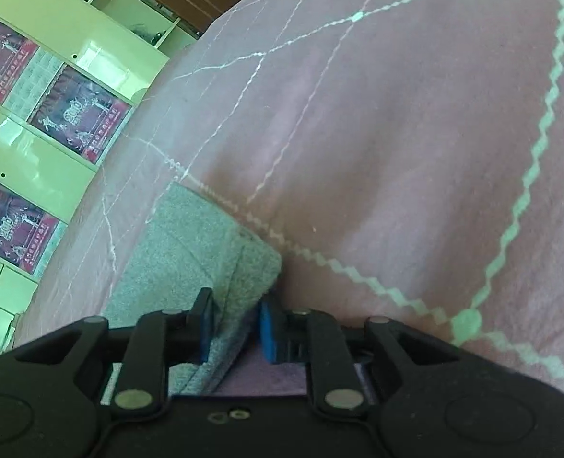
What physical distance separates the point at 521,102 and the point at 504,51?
0.095 ft

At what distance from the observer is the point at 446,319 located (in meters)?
0.097

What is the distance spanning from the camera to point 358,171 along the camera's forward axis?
150 mm

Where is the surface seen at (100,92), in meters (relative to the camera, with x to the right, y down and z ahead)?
(-0.955, -0.729, 1.630)

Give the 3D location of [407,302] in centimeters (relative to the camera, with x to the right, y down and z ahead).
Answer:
(4.1, 2.4, 10.9)

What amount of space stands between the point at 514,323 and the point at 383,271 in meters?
0.051

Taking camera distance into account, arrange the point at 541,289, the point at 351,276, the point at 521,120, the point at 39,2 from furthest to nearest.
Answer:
1. the point at 39,2
2. the point at 351,276
3. the point at 521,120
4. the point at 541,289

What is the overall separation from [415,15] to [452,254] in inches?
5.41

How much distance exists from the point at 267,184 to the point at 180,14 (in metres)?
2.438

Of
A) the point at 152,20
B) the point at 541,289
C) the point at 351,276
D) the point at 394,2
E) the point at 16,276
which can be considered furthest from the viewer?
the point at 152,20

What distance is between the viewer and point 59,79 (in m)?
1.492

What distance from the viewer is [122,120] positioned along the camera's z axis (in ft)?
5.673

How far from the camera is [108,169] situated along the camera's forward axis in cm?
85.7

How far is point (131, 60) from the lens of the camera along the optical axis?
1.663 m

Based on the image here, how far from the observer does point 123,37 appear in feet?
5.247

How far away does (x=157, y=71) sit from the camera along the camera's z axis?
1749 millimetres

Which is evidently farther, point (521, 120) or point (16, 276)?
point (16, 276)

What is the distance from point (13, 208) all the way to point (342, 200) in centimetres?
200.9

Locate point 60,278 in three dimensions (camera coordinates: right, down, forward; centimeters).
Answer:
(-46.7, 11.1, 64.8)

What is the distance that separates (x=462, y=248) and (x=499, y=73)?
0.231ft

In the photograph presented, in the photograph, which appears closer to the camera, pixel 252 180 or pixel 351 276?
pixel 351 276

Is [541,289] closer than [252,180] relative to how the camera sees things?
Yes

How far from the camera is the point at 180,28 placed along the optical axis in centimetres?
207.2
